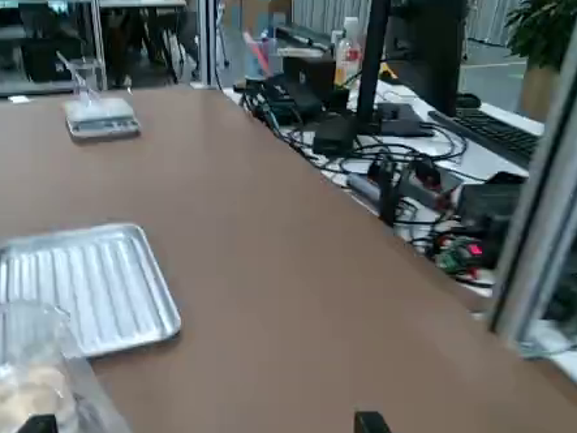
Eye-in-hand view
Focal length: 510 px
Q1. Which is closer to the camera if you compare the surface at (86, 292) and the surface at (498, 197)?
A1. the surface at (86, 292)

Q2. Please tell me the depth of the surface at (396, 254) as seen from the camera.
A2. 70.7 centimeters

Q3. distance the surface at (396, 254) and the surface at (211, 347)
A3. 30.8 centimeters

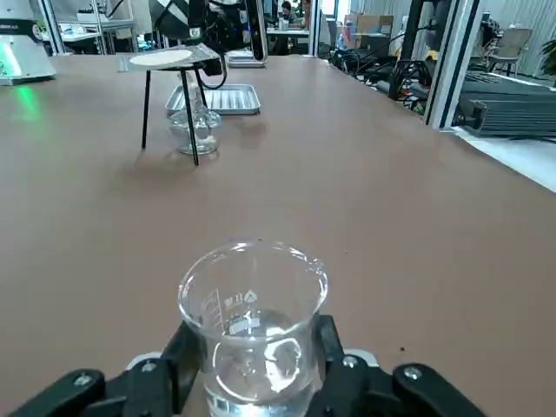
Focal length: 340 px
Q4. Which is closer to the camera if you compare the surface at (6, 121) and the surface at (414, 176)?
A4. the surface at (414, 176)

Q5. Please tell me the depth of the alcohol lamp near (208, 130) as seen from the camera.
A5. 49.4 centimeters

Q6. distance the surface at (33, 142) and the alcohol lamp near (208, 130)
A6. 28.8 centimeters

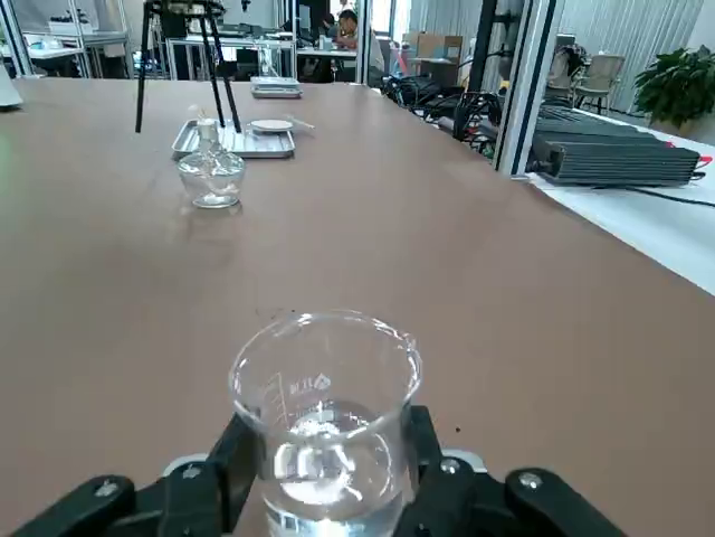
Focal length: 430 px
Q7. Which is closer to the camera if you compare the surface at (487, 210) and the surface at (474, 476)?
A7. the surface at (474, 476)

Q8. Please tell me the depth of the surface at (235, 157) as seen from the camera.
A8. 52.4 centimeters

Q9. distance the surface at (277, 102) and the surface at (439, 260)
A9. 96.1 centimeters

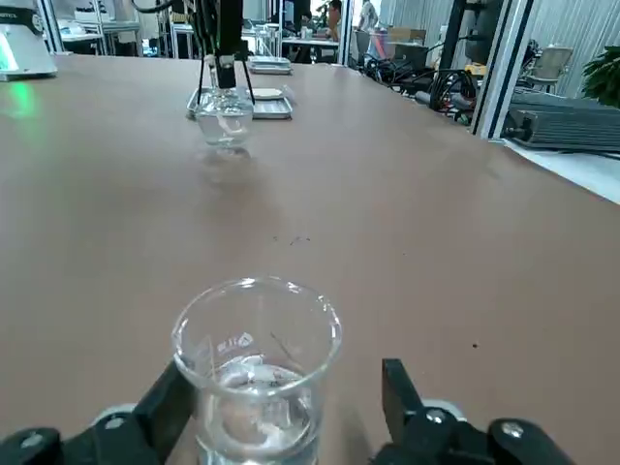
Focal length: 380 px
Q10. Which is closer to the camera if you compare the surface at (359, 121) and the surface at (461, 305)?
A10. the surface at (461, 305)

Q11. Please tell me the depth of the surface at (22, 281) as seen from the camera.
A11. 25.4 centimeters

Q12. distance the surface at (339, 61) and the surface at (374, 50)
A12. 16.8 centimeters

